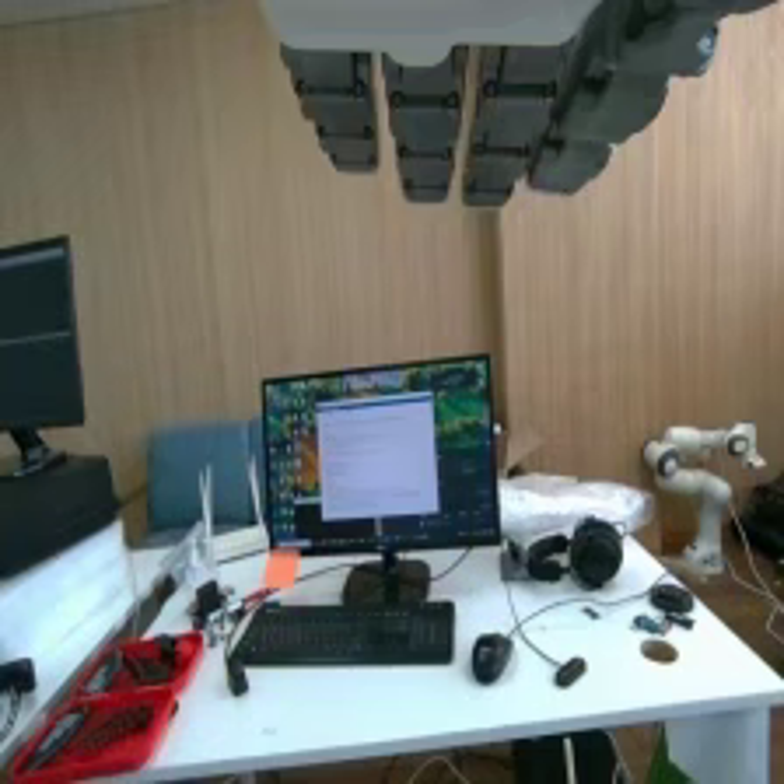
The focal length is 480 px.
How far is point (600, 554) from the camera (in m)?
1.028
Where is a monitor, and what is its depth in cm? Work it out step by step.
Location: (379, 460)
Edges: (266, 488), (493, 474)
Apparent size = sqrt((493 - 266)**2 + (488 - 474)**2) = 227 px
Physical size ~ 53.0 cm
Depth = focal length * physical size / apparent size = 480 * 53.0 / 227 = 112.1 cm
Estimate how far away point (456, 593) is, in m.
1.081
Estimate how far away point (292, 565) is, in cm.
110.5
